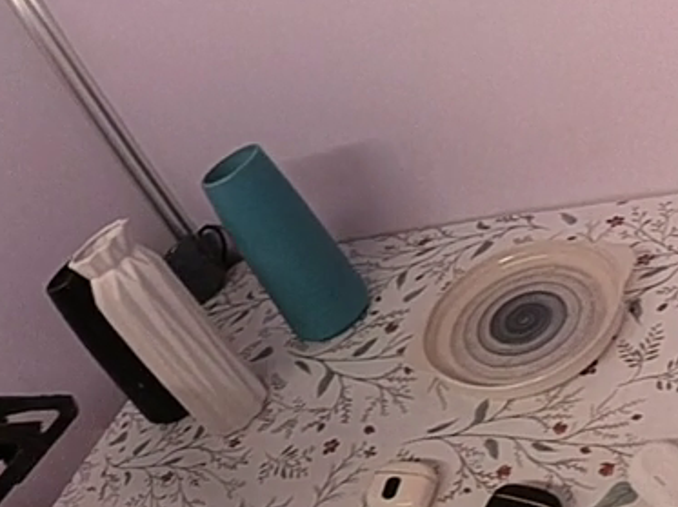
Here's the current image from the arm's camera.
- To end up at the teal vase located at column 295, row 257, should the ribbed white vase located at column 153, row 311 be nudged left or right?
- right
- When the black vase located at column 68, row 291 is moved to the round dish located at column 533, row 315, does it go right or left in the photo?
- right
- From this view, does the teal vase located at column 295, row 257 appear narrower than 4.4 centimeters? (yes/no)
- no
